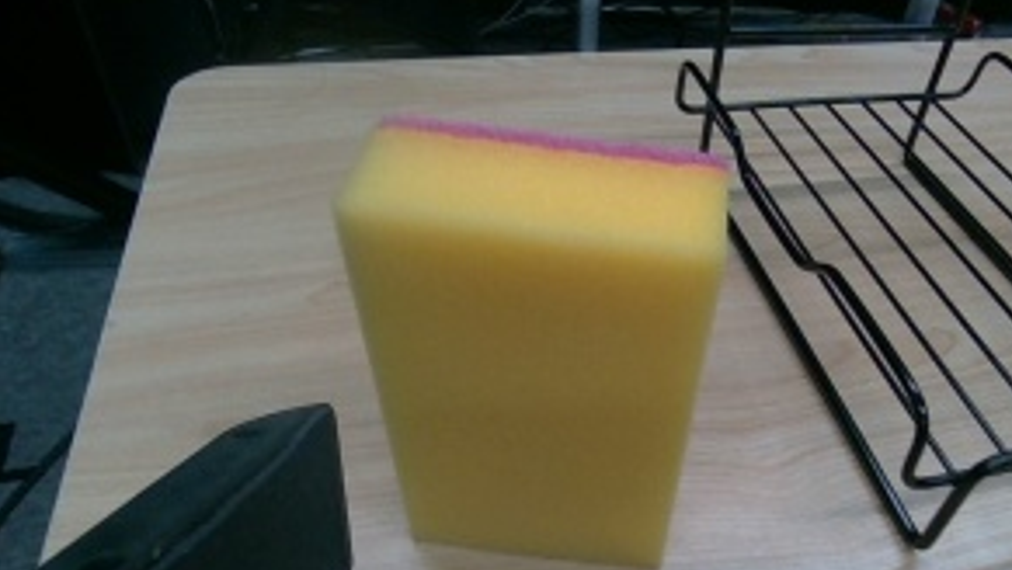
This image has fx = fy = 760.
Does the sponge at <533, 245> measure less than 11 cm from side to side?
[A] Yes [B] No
[A]

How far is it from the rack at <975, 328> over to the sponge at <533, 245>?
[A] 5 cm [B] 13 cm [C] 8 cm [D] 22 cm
[D]

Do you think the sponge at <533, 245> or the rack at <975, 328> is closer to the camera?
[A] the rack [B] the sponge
[B]

